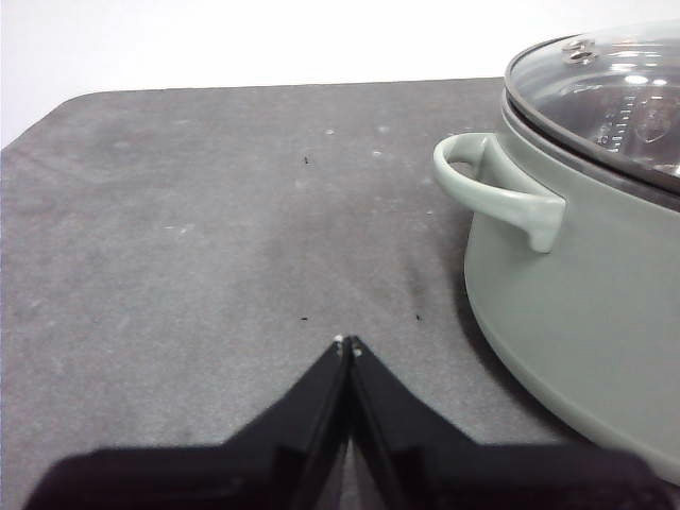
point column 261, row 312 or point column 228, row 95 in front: point column 261, row 312
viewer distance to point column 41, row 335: 0.299 m
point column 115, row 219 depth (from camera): 0.414 m
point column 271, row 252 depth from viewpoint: 0.371 m
